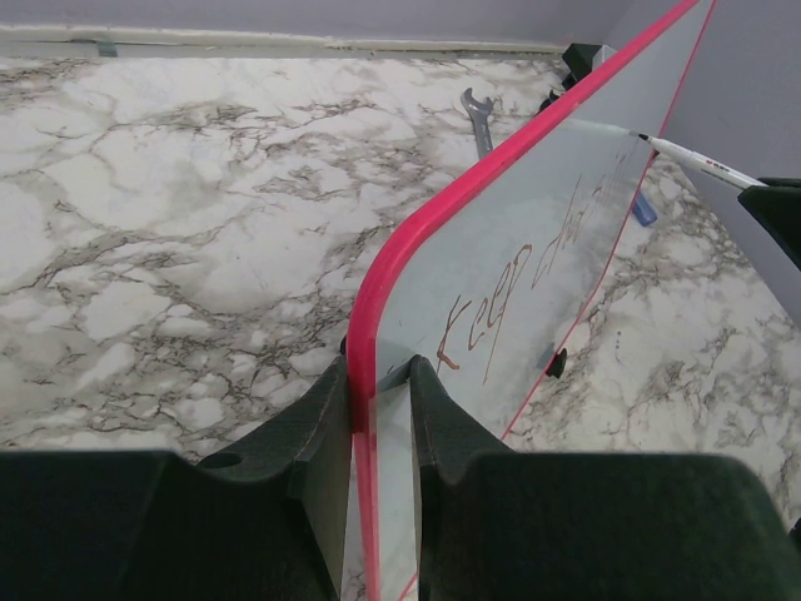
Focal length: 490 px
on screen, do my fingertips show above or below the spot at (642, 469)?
above
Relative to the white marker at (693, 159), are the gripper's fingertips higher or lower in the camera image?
lower
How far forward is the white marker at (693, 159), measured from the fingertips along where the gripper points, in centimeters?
19.4 centimeters
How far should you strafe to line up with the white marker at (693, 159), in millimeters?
right 195 millimeters
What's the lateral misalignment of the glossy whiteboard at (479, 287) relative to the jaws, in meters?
right 0.033 meters
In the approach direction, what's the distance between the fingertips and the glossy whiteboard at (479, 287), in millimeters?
34 millimeters
